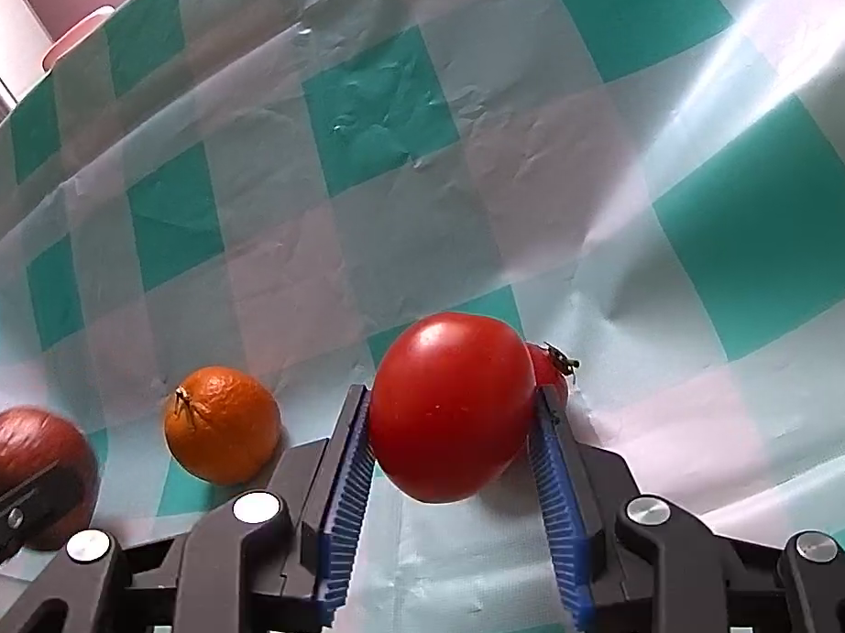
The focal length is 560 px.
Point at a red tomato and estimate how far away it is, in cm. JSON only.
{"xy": [450, 410], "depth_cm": 10.3}
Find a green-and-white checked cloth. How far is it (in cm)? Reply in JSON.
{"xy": [771, 80], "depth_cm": 14.0}
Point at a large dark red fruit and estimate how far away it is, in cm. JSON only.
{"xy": [23, 440], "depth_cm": 17.0}
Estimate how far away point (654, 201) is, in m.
0.17
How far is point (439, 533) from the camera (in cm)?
14.4
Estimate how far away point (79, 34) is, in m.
0.34
